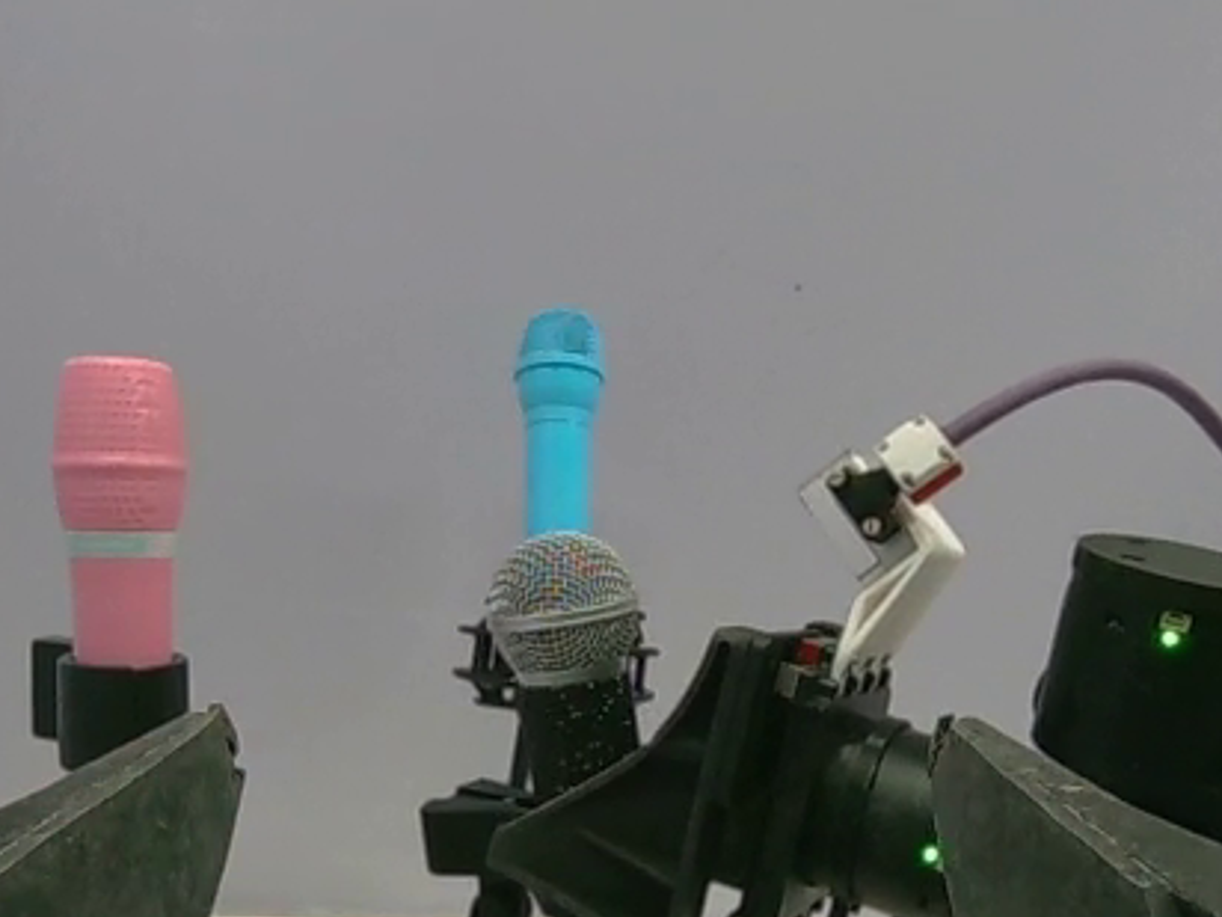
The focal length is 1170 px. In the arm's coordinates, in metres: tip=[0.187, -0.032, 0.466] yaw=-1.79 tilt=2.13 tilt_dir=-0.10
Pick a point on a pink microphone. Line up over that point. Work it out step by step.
Pink microphone: pixel (120, 461)
Going straight down, the gripper lands: below the image
Gap right in the image ≈ -0.166 m
Gap up in the image ≈ 0.258 m
Image right, in the arm's axes = (cos(yaw), sin(yaw)) = (cos(-1.79), sin(-1.79)) = (-0.217, -0.976)
Image up, in the arm's axes = (-sin(yaw), cos(yaw)) = (0.976, -0.217)
Move = gap right × image right + gap up × image up = -0.166 × (-0.217, -0.976) + 0.258 × (0.976, -0.217) = (0.288, 0.106) m
Target = tip + move = (0.187, -0.032) + (0.288, 0.106) = (0.475, 0.074) m
Length of the move = √(0.288² + 0.106²) = 0.307 m
Lined up already (within 0.02 m)? 0.307 ≥ 0.02, so no
